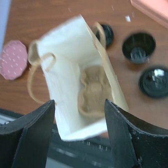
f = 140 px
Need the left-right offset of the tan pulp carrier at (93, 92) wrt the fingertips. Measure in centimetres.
4.2 to the right
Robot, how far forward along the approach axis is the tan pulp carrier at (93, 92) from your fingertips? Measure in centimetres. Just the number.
18.1
